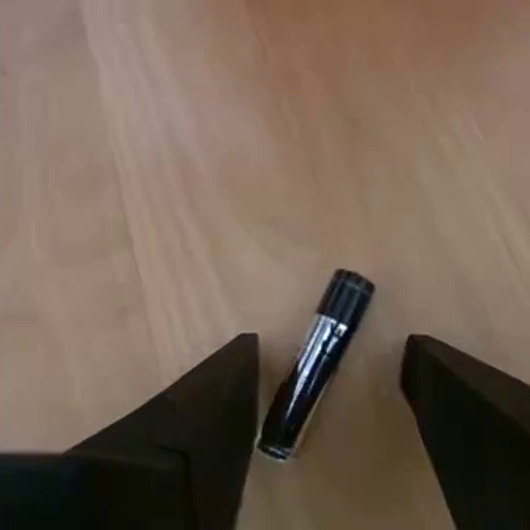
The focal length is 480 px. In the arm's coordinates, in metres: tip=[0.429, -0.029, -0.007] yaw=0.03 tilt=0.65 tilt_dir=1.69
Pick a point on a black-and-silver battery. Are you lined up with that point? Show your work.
Black-and-silver battery: pixel (312, 362)
Going straight down, the gripper lands at: (345, 353)
Offset right in the image ~ -0.007 m
Offset up in the image ~ -0.003 m
Image right, in the arm's axes = (cos(yaw), sin(yaw)) = (cos(0.03), sin(0.03)) = (1.000, 0.030)
Image up, in the arm's axes = (-sin(yaw), cos(yaw)) = (-0.030, 1.000)
Move = offset right * image right + offset up * image up = -0.007 * (1.000, 0.030) + (-0.003) * (-0.030, 1.000) = (-0.007, -0.003) m
New position = tip + move = (0.429, -0.029) + (-0.007, -0.003) = (0.422, -0.032) m
Length of the move = sqrt((-0.007)**2 + (-0.003)**2) = 0.008 m
Lined up (within 0.02 m)? 0.008 < 0.02, so yes
